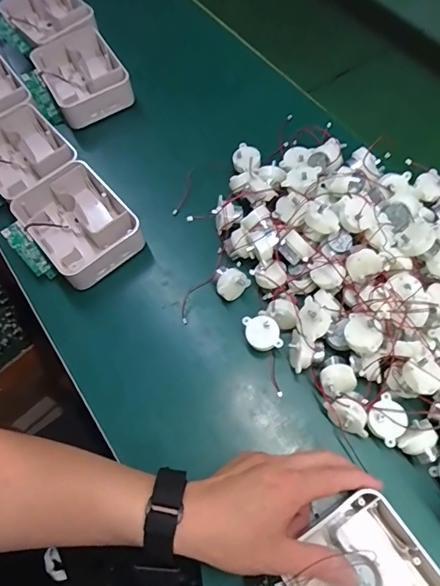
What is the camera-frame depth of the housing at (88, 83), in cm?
59.7
